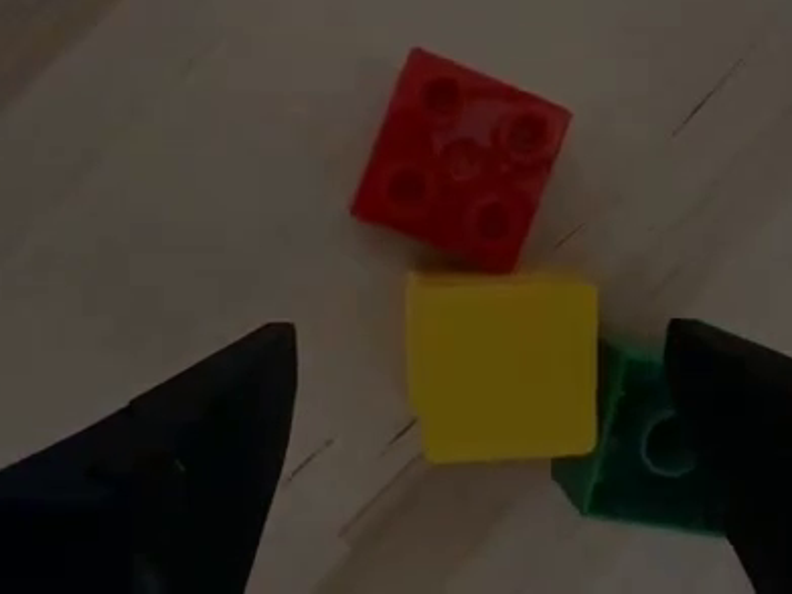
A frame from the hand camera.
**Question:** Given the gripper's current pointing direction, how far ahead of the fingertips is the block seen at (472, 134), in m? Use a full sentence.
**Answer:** The remaining forward travel before the fingers are even with the block seen at (472, 134) is 0.016 m.

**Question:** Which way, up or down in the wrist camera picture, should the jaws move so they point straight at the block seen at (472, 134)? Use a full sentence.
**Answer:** To be aimed dead at the block seen at (472, 134), I should move in my camera view up.

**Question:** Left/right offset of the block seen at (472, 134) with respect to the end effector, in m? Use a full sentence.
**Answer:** The side offset from the fingertips to the block seen at (472, 134) works out to 0.002 m to the left.

